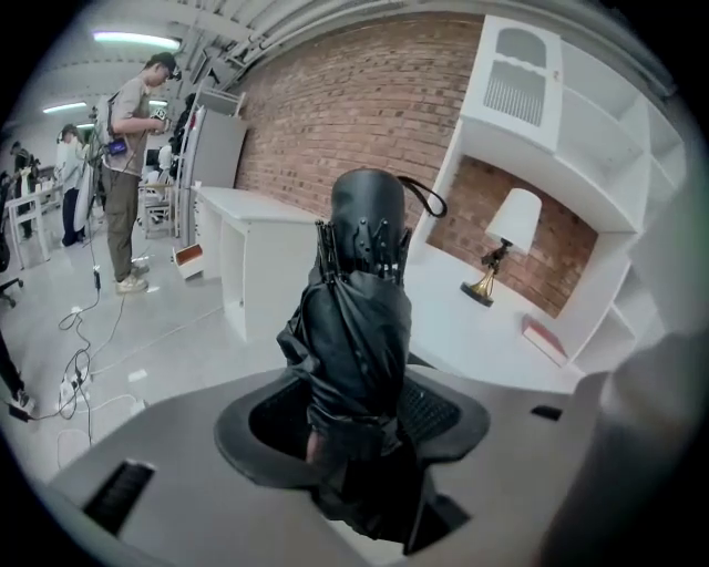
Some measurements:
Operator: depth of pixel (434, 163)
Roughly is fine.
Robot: 0.66 meters
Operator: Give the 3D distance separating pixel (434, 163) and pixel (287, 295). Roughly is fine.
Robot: 1.07 meters
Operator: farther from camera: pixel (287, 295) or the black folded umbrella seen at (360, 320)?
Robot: pixel (287, 295)
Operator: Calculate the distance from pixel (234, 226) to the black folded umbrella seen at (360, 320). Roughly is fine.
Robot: 0.77 meters
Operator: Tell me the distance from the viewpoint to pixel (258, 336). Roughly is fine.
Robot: 0.92 meters
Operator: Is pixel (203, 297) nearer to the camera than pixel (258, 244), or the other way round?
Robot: pixel (258, 244)
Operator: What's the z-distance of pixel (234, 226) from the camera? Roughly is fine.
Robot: 0.60 meters
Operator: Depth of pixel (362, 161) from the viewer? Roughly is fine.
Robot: 0.84 meters
